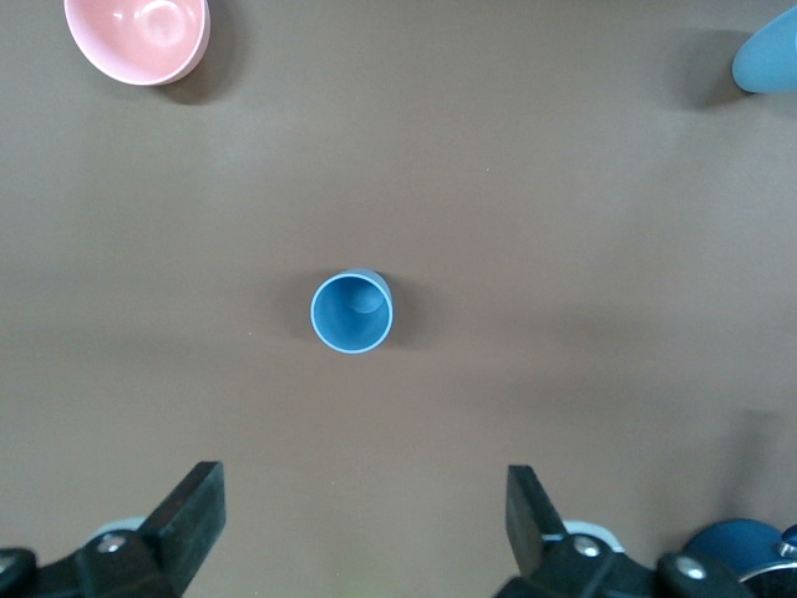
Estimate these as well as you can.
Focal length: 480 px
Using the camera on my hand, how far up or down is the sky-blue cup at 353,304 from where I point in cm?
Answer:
0.9 centimetres up
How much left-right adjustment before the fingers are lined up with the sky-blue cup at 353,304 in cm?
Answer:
4.2 centimetres to the left
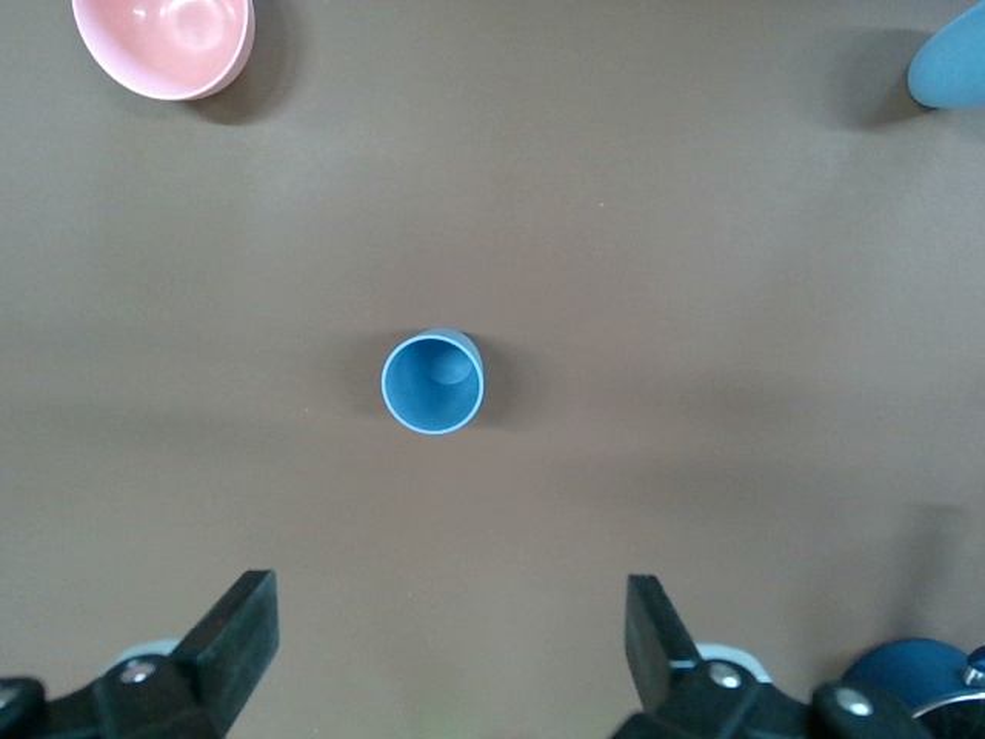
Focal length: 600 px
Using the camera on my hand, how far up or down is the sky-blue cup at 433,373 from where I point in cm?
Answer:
1.2 centimetres up
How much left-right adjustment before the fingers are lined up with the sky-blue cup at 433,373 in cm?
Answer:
4.5 centimetres to the left
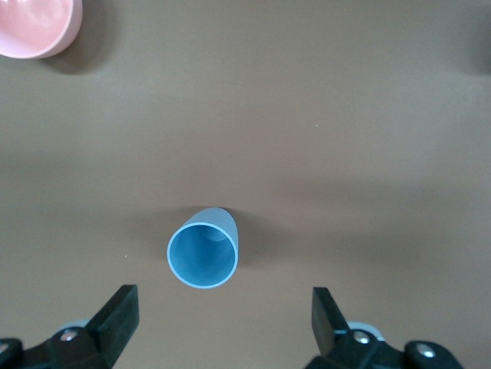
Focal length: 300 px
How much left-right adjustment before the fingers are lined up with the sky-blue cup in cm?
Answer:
4.8 centimetres to the left
